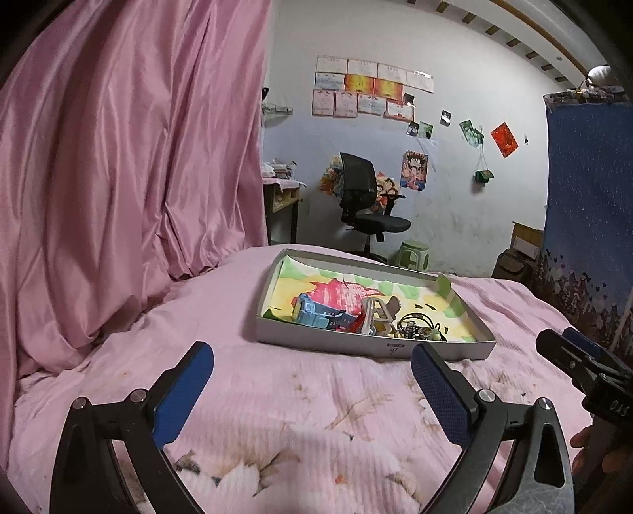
please estimate depth for the spot at pixel 359,405
(Unit: millimetres) No need to be exact.
Answer: 197 millimeters
Quick one: the spot at pixel 493,331 nearer the lens than the spot at pixel 298,414? Reply YES or NO.
Answer: NO
camera to the spot at pixel 353,82 distance pls
(Unit: millimetres) No need to be exact.
Answer: 1707 millimeters
what depth is the spot at pixel 317,91 at
(Unit: millimetres) No need to be exact.
Answer: 1774 millimeters
